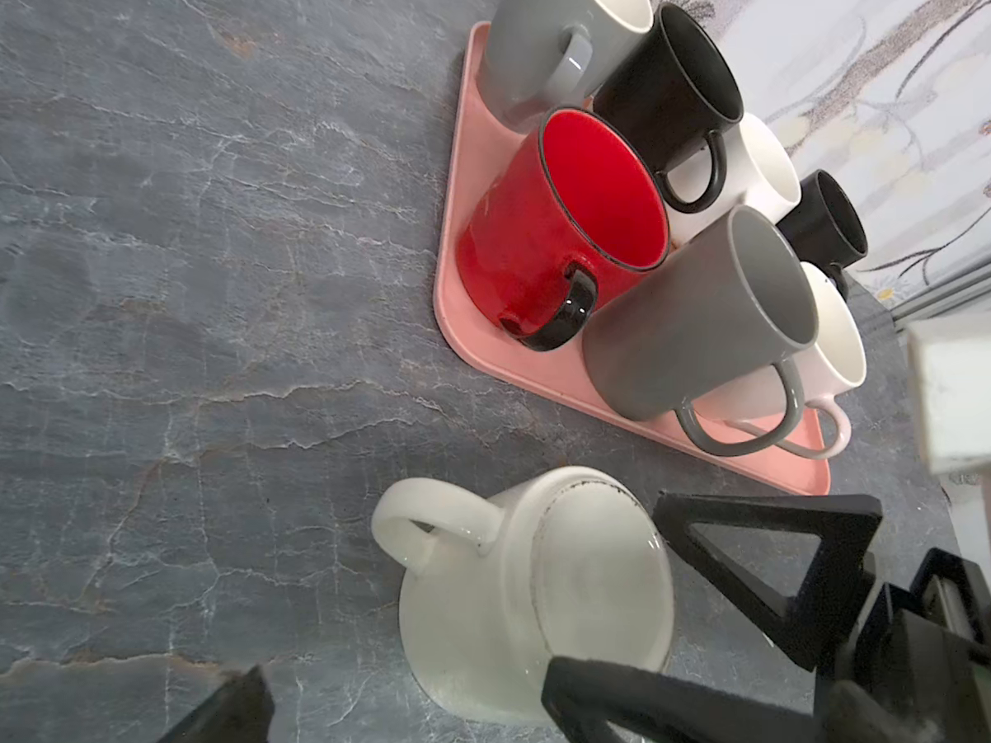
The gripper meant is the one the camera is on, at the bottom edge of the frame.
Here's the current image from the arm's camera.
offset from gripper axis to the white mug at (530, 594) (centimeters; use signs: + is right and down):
(-0.2, 4.4)
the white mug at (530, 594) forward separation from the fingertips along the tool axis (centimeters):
6.7
